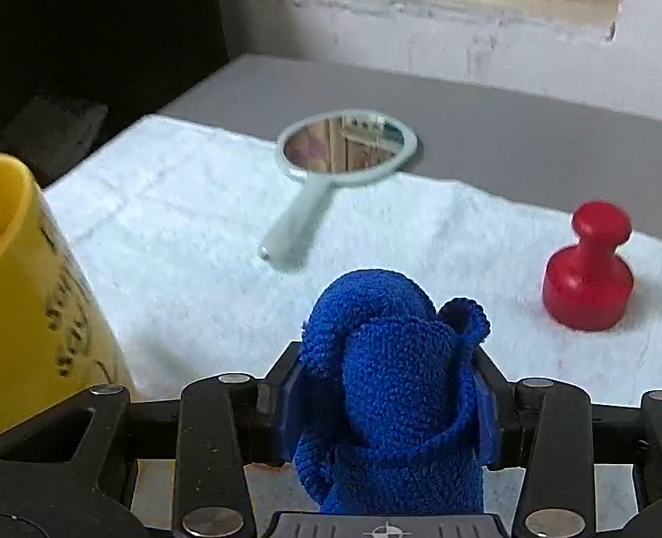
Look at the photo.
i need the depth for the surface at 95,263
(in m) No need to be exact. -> The range from the camera to the surface at 95,263 is 0.33m.
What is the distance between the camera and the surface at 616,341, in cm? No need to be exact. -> The z-distance from the camera to the surface at 616,341 is 22cm.
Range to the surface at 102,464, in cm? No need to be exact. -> The surface at 102,464 sits 7cm from the camera.
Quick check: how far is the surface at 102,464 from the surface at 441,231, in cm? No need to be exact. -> The surface at 102,464 and the surface at 441,231 sit about 24cm from each other.
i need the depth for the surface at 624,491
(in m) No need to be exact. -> In this image, the depth of the surface at 624,491 is roughly 0.15m.
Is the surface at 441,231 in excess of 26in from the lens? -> no
